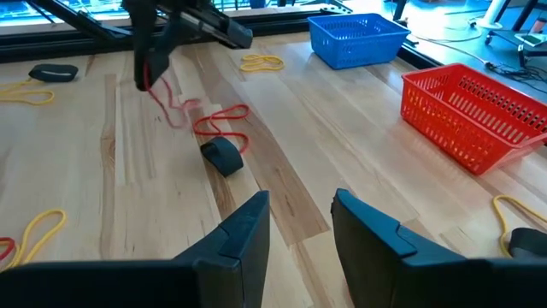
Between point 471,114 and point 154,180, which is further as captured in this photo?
point 471,114

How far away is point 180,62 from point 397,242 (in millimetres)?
487

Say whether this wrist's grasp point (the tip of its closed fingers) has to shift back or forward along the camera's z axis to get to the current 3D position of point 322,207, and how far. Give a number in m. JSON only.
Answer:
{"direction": "forward", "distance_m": 0.155}

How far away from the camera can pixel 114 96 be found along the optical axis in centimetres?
38.7

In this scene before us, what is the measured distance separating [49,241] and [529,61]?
3774 mm

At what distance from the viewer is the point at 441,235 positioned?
0.25m

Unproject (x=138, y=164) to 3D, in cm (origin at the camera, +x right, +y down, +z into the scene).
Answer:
(-14.8, 1.0, 29.2)

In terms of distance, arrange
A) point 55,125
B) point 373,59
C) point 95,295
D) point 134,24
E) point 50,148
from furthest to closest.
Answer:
1. point 373,59
2. point 55,125
3. point 50,148
4. point 134,24
5. point 95,295

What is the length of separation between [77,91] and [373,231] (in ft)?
1.51

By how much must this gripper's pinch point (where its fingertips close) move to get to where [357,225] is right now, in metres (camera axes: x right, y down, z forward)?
(0.012, 0.001, -0.031)

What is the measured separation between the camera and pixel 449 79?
1.278 feet

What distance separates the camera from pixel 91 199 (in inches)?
10.08

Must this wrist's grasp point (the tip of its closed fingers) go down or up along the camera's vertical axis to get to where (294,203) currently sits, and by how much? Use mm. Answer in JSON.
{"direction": "down", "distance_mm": 27}

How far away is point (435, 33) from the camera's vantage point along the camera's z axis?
10.649ft

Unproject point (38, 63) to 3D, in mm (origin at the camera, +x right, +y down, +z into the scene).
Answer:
(-392, -149, 445)

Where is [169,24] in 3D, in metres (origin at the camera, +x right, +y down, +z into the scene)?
(-0.108, -0.128, 0.270)

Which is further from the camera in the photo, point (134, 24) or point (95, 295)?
point (134, 24)

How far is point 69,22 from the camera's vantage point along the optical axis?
44.0 cm

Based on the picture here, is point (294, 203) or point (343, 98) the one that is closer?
point (294, 203)

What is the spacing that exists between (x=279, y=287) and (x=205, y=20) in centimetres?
25.9

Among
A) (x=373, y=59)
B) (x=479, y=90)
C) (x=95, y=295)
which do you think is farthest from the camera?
(x=373, y=59)

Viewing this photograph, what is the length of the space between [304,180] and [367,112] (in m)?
0.16

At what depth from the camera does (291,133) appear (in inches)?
13.51

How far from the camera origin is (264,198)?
94 mm

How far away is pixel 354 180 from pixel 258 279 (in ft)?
0.76

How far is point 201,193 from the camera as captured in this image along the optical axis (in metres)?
0.27

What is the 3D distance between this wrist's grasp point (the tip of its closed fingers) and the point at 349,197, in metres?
0.02
